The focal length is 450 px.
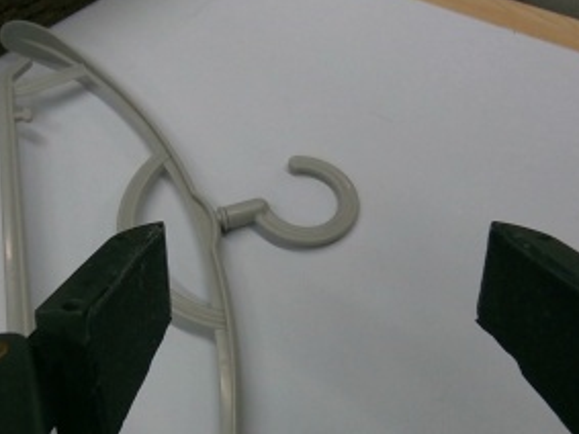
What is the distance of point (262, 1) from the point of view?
1.280 feet

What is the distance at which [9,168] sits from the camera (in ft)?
0.839

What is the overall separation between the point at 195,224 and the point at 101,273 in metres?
0.167

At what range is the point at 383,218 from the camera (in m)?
0.253

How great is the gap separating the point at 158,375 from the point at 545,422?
0.169 m

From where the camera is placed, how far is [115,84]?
30.2 cm

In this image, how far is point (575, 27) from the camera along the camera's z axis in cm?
41.5

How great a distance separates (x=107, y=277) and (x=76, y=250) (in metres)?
0.179

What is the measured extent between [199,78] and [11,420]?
301 millimetres

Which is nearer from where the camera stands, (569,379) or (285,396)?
(569,379)

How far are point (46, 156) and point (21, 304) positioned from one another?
0.332 feet

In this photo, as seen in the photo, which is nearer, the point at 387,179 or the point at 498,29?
the point at 387,179

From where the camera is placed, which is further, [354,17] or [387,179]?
[354,17]

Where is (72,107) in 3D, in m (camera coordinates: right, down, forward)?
(-0.147, -0.074, 0.301)

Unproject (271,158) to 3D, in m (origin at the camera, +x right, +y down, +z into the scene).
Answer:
(-0.011, -0.036, 0.277)

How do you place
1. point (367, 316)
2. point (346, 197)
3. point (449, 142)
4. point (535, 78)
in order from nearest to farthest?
1. point (367, 316)
2. point (346, 197)
3. point (449, 142)
4. point (535, 78)

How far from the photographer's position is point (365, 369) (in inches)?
7.92

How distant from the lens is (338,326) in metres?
0.213

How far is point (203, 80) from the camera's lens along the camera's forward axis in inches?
12.65

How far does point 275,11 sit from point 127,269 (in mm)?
356

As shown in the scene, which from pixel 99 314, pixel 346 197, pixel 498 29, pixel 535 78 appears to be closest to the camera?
pixel 99 314

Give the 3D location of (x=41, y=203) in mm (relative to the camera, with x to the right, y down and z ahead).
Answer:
(-141, -8, 251)

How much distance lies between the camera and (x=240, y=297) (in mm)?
221
